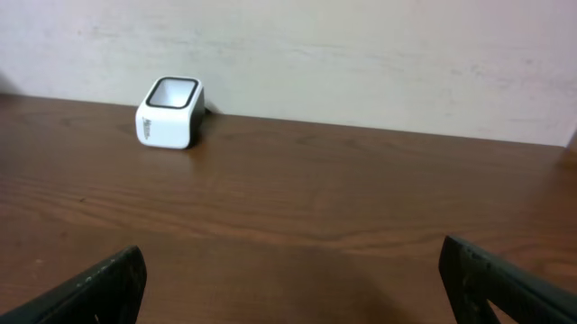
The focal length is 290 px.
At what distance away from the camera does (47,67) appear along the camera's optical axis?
59.9 cm

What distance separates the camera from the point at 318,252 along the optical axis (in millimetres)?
318

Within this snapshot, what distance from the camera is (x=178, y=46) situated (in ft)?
1.822

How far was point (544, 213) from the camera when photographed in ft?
1.323

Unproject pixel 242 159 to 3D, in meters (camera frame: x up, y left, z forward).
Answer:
(0.002, 0.069, 0.473)

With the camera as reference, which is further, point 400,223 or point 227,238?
point 400,223

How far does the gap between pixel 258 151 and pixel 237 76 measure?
177 millimetres

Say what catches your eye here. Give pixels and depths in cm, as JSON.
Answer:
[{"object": "pale wall", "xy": [361, 54], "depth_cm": 53.6}]

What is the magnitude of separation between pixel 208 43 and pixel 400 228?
0.459m

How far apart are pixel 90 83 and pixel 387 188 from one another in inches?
24.50

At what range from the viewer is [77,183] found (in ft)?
1.282

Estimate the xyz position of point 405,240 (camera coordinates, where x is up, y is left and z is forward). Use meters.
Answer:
(-0.094, -0.140, 0.342)

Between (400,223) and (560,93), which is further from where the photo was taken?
(560,93)

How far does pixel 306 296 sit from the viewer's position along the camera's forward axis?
271 millimetres

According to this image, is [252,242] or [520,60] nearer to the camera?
[252,242]

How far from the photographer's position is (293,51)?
54.4 centimetres

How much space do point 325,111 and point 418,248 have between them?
34.2cm

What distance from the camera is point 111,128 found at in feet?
1.758
